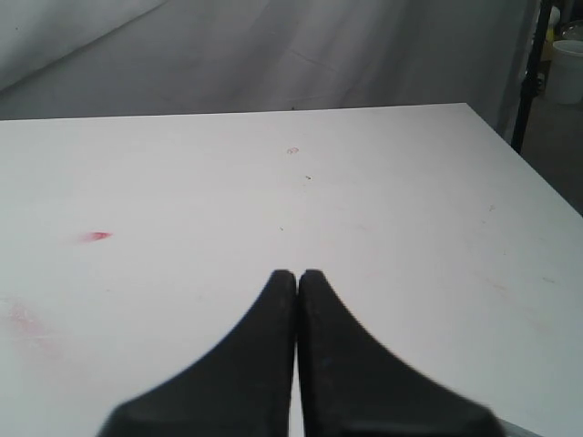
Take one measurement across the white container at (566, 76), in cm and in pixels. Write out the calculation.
True size ≈ 35.1 cm
Edges: (564, 40), (564, 103)
Size in the image = 103 − 40 = 63 px
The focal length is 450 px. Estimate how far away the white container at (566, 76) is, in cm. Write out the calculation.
Distance = focal length × true size / size in the image = 450 × 35.1 / 63 = 250.7 cm
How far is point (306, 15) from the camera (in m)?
0.900
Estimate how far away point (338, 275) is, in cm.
38.2
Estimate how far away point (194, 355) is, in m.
0.318
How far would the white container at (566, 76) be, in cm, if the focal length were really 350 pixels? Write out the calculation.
Distance = focal length × true size / size in the image = 350 × 35.1 / 63 = 195.0 cm
